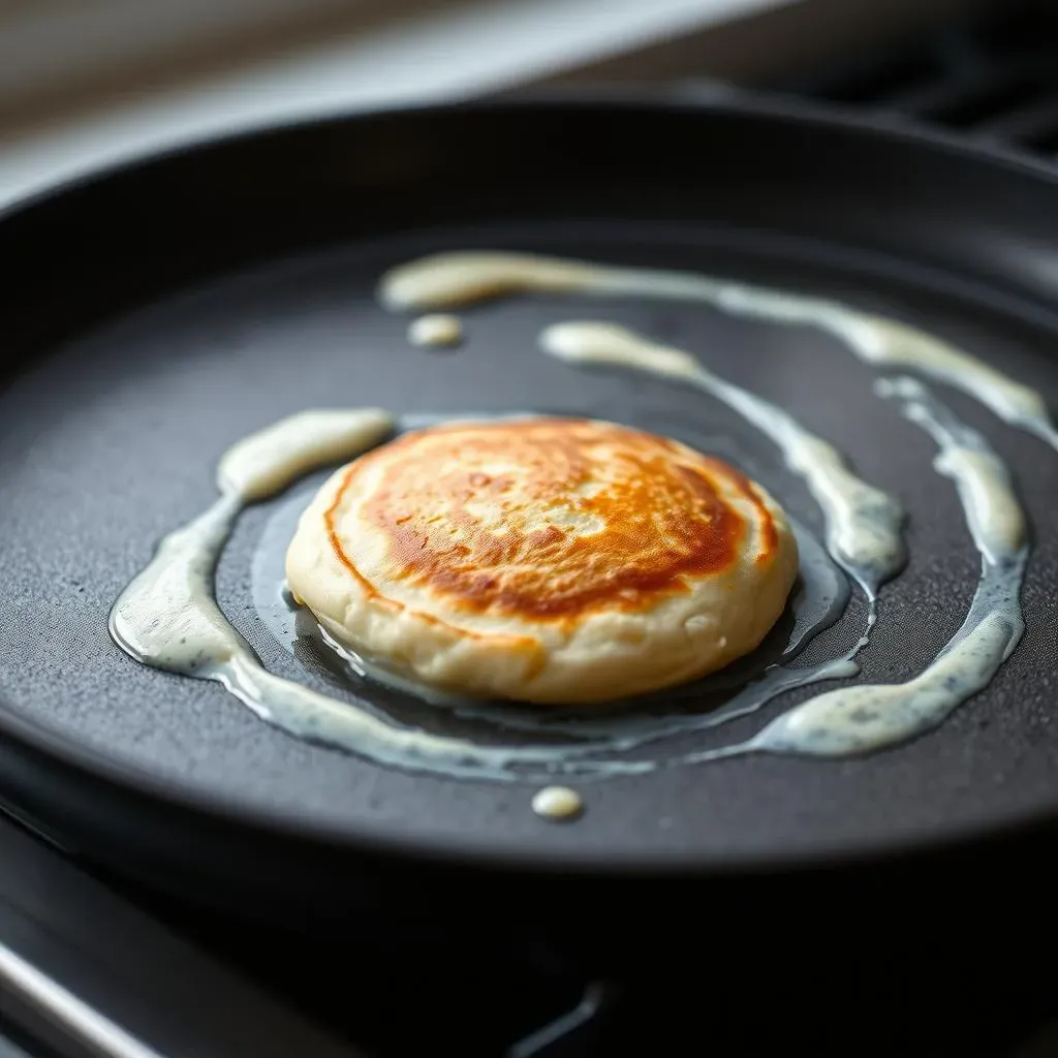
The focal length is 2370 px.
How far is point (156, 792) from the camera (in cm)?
38.4
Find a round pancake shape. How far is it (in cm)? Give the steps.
Location: (545, 558)
Endpoints: (287, 554), (795, 566)
Apparent span = sqrt((795 - 287)^2 + (566 - 554)^2) = 508 px
Real span: about 10.0 cm
Depth = focal length * real span / apparent span = 2370 * 10.0 / 508 = 46.7 cm
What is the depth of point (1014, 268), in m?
0.591
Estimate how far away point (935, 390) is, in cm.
55.6
